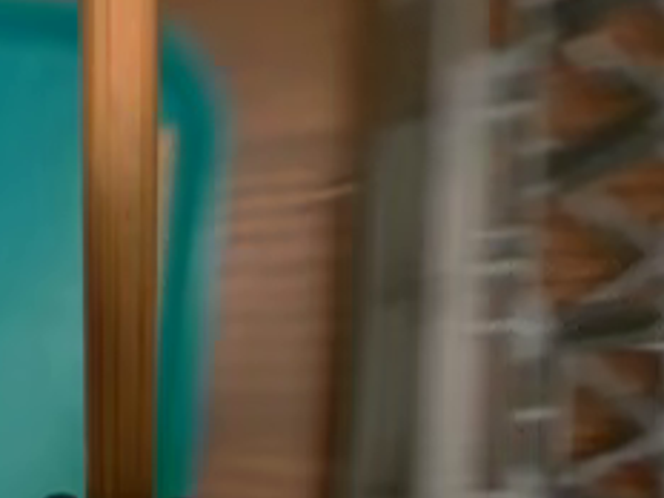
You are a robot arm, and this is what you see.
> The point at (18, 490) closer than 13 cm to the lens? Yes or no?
No.
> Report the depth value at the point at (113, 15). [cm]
Around 8.0 cm.
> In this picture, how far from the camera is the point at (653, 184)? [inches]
Around 12.8 in.
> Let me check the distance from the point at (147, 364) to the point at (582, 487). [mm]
Around 247 mm.
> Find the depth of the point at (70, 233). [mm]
Around 297 mm.
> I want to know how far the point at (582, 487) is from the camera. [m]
Around 0.311 m.
